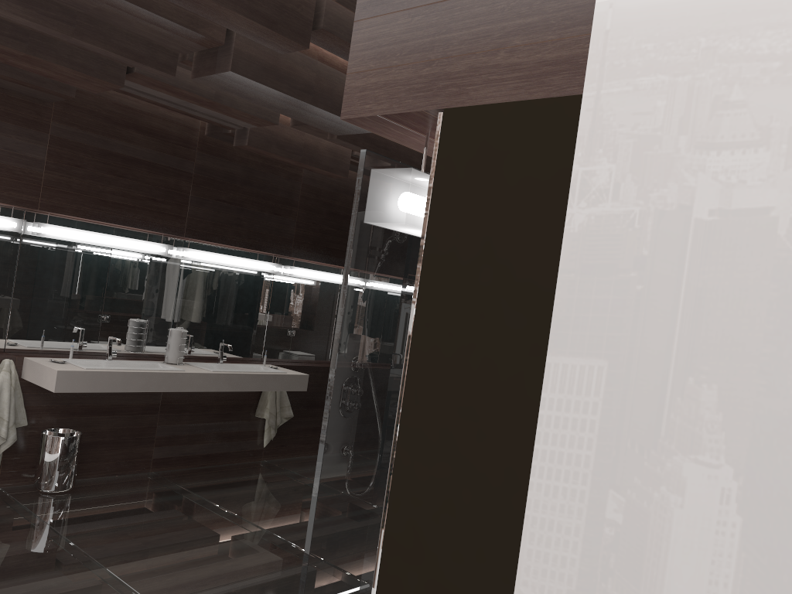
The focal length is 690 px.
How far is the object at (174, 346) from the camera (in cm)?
495.7
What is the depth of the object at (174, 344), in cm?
496.5
